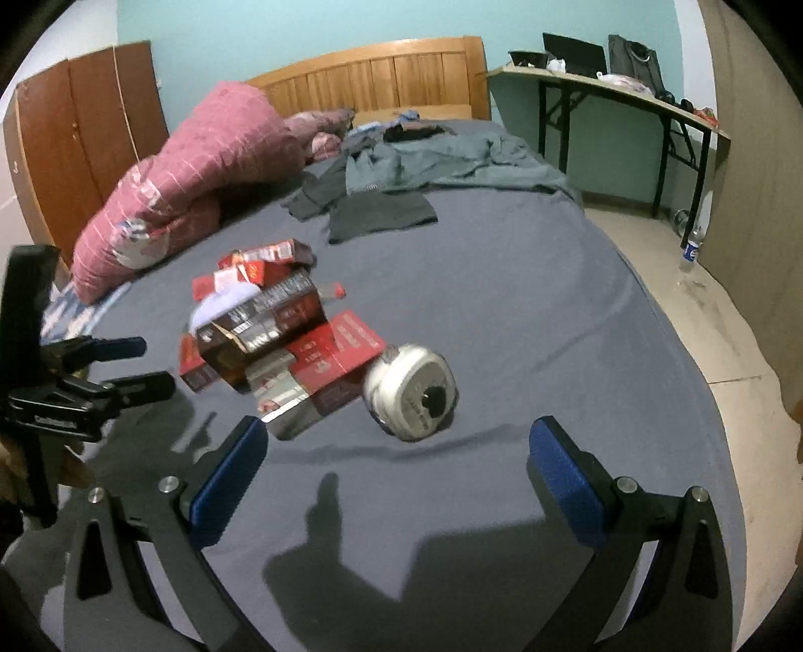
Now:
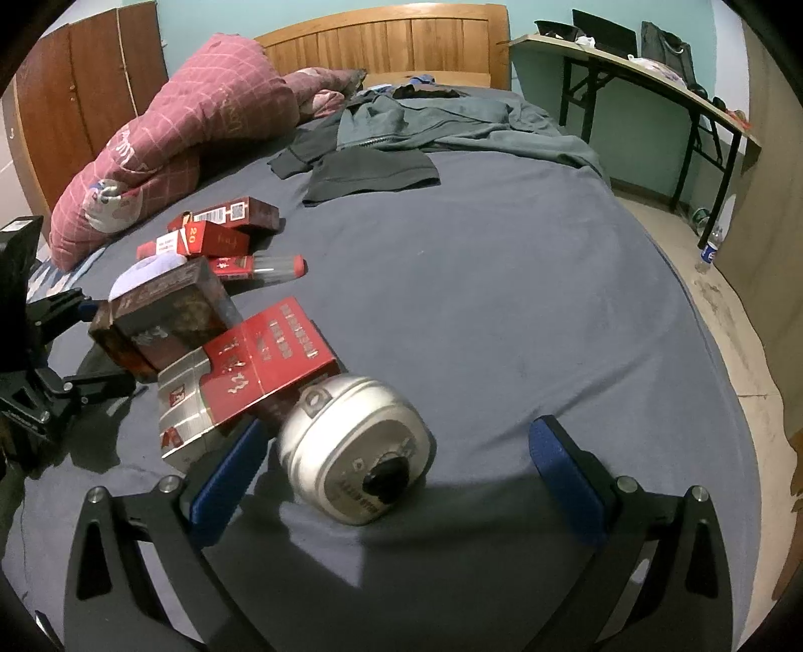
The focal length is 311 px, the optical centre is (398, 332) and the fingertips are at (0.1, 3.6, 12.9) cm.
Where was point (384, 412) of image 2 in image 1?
[430, 357]
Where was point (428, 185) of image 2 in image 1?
[429, 223]
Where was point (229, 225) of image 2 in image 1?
[279, 262]
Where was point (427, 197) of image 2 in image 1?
[429, 232]
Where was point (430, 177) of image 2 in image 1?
[429, 216]
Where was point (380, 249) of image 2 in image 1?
[400, 275]
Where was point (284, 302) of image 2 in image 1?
[344, 313]
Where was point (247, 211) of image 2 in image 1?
[293, 251]
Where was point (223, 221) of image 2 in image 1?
[273, 259]
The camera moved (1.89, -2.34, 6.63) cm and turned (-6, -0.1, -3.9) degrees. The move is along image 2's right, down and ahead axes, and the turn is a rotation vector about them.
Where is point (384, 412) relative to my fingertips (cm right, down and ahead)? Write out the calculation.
Match in image 1: (430, 357)
Lens distortion: small
Corrected for the turn = (430, 357) rotated by (6, 0.1, 3.9) degrees = (430, 327)
Shift in y = 327 - 412 = -85 px
Pixels from centre = 327 - 332 = -5 px
Depth = (focal length * move down - pixels from centre * move ahead) / shift = (311 * (-2.34) - (-5) * 6.63) / (-85) = (-727.74 - (-33.15)) / (-85) = -694.59 / (-85) = 8.2 cm
Right of the camera = (x - centre x) * depth / focal length = (384 - 398) * 8.2 / 311 = -0.4 cm
Down from the camera = (y - centre y) * depth / focal length = (412 - 332) * 8.2 / 311 = 2.1 cm
From the fingertips = (right, down, depth) - fingertips = (-0.4, 2.1, 8.2) - (0.1, 3.6, 12.9) = (-0.5, -1.5, -4.7) cm
Between the fingers? no
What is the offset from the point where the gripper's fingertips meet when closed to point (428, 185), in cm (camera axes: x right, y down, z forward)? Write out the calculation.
Match in image 1: (429, 223)
Lens distortion: small
Corrected for the turn = (429, 223) rotated by (6, 0.1, 3.9) degrees = (440, 187)
Shift in x = 440 - 428 = 12 px
Pixels from centre = 440 - 398 = 42 px
Depth = (focal length * move right - pixels from centre * move ahead) / shift = (311 * 1.89 - 42 * 6.63) / 12 = (587.79 - 278.46) / 12 = 309.33 / 12 = 25.8 cm
Right of the camera ~ 2.8 cm
Down from the camera ~ -13.3 cm
From the fingertips = (right, down, depth) - fingertips = (2.8, -13.3, 25.8) - (0.1, 3.6, 12.9) = (2.7, -16.9, 12.9) cm
Between the fingers? no
